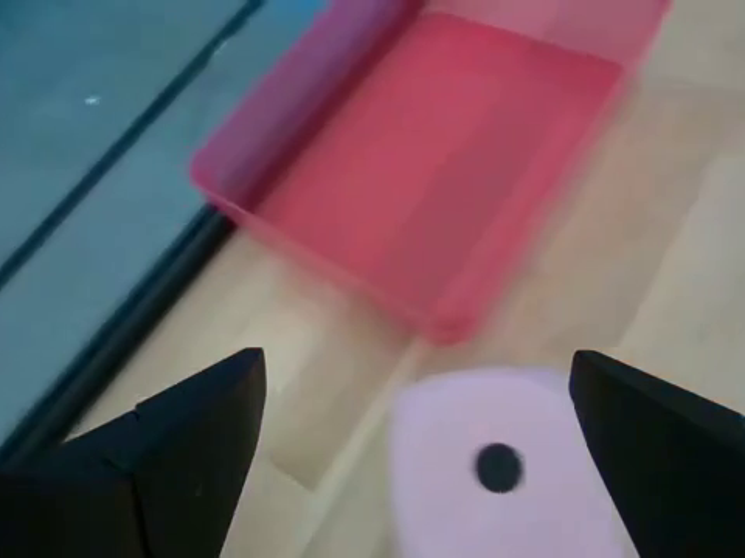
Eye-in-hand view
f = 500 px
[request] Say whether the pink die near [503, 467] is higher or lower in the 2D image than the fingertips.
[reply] lower
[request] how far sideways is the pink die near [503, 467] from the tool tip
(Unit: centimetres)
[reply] right 3.6
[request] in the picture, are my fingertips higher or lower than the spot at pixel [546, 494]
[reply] higher
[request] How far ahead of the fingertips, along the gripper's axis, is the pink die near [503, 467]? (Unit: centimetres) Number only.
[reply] 4.2
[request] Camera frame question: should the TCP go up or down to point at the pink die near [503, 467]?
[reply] down
